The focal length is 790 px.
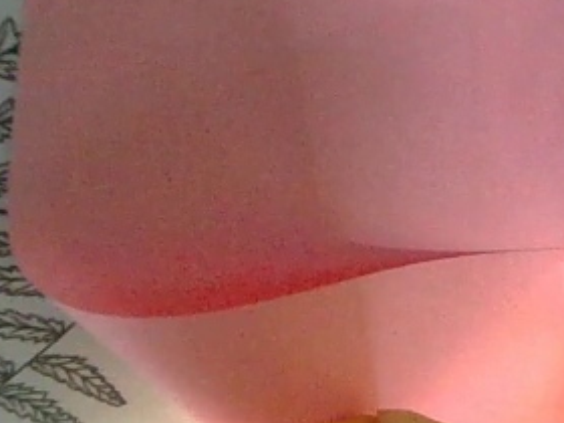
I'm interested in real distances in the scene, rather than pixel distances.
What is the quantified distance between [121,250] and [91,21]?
22 mm

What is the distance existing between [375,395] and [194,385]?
25mm

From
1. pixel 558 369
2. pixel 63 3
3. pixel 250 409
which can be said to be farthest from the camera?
pixel 558 369

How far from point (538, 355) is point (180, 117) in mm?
67

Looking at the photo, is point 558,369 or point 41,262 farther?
point 558,369

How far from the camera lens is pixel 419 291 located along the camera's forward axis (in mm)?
93

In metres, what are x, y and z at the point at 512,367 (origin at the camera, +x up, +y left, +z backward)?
(-0.022, -0.032, -0.109)

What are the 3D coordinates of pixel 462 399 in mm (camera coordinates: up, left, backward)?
(-26, -25, -108)

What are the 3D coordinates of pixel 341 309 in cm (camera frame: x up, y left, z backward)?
(-1.1, -0.7, -8.9)

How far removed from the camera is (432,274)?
0.306 ft

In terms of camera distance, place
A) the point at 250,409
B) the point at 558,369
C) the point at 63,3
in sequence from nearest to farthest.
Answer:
the point at 63,3, the point at 250,409, the point at 558,369

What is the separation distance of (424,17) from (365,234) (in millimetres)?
25

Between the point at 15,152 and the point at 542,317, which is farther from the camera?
the point at 542,317

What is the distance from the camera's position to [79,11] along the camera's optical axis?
6.2cm

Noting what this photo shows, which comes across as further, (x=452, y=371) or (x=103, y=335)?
(x=452, y=371)

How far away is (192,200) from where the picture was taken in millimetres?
75

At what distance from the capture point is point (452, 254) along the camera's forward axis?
9.3cm

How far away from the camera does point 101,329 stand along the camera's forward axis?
0.078 meters

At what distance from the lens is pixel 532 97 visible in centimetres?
8.6

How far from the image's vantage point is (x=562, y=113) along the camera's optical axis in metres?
0.089

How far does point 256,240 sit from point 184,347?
14mm

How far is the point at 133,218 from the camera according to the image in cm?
7.3

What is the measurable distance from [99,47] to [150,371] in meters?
0.035
